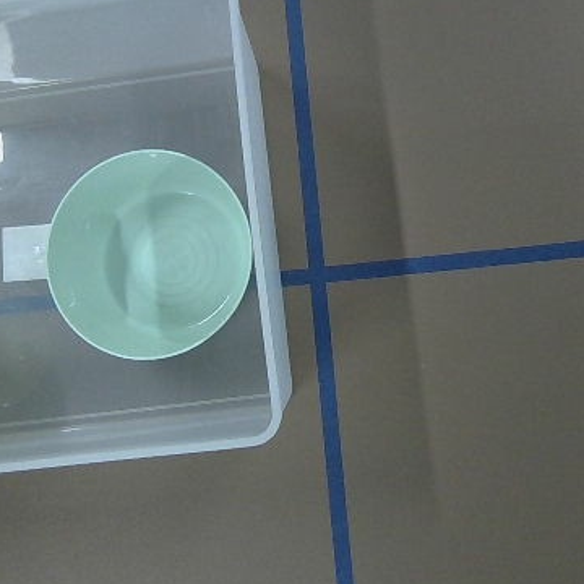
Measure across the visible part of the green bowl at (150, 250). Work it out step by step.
True size: about 12.2 cm
Opposite edges: (150, 150), (150, 359)
Size in the image = 359 - 150 = 209 px
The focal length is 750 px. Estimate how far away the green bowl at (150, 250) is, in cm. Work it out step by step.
Depth = focal length * true size / size in the image = 750 * 12.2 / 209 = 43.8 cm
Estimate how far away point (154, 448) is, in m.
0.367
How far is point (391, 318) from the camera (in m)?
0.463
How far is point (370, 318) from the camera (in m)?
0.464
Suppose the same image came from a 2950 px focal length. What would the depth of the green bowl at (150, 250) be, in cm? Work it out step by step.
Depth = focal length * true size / size in the image = 2950 * 12.2 / 209 = 172.2 cm
